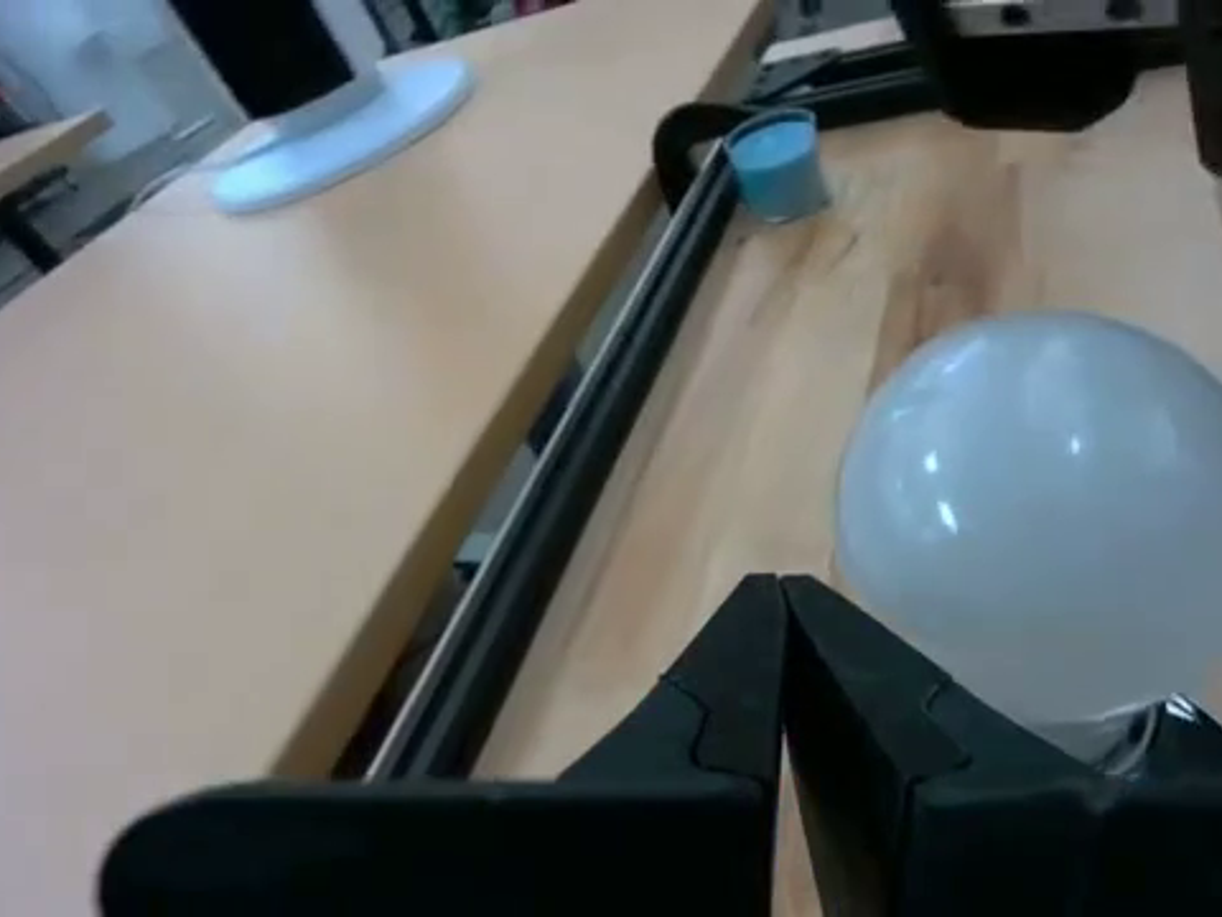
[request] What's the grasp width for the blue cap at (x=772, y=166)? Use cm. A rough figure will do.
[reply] About 5 centimetres
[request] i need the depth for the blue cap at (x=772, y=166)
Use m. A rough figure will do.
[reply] About 0.44 metres
